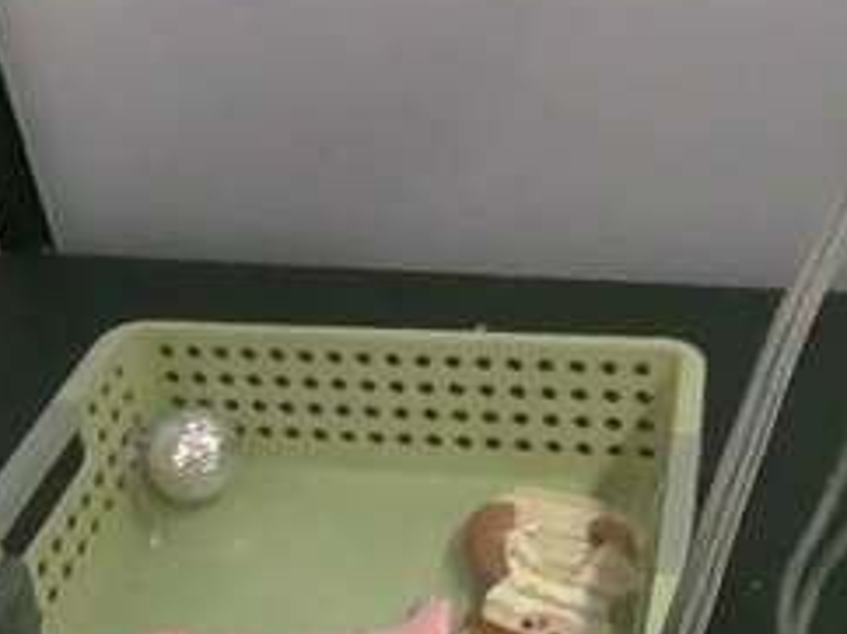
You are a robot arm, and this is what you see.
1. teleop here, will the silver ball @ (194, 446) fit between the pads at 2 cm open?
No.
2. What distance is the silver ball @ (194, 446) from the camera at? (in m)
Depth: 0.673 m.
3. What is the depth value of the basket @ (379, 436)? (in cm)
I'd say 68.7 cm.
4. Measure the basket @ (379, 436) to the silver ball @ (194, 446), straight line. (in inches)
About 3.6 in, straight-line.
